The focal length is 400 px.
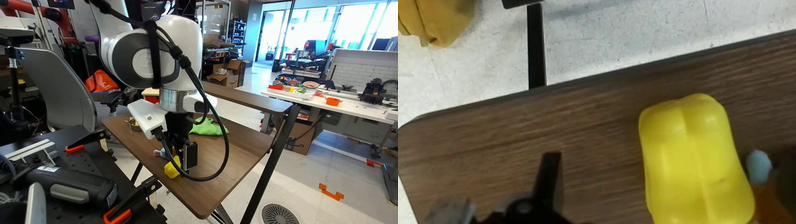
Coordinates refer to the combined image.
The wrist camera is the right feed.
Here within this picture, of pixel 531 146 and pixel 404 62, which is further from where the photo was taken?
pixel 404 62

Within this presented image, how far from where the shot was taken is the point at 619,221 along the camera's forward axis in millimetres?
207

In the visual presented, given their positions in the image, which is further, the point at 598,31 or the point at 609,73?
the point at 598,31

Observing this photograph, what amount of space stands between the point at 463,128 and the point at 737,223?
0.13 metres

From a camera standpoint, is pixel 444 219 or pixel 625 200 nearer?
pixel 444 219

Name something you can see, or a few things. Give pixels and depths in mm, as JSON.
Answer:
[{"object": "toy bell pepper", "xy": [694, 171], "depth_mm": 133}, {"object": "brown table", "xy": [593, 143], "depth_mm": 197}]

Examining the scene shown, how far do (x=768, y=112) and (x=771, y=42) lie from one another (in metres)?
0.03

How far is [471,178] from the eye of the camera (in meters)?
0.20

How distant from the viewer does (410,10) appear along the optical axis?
2.447 feet

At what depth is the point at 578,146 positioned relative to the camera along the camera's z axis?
0.20 m

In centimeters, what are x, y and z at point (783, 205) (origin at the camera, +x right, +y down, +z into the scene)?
(7.3, 3.7, 15.5)

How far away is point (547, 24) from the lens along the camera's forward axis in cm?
82.5

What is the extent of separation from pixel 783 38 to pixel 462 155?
6.44 inches

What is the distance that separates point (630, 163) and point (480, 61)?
2.437 ft

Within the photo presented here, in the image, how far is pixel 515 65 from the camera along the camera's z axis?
87.7cm

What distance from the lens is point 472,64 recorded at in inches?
34.62

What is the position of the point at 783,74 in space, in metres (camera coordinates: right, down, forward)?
(0.086, -0.017, 0.183)

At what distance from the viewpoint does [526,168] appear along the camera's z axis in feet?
0.66
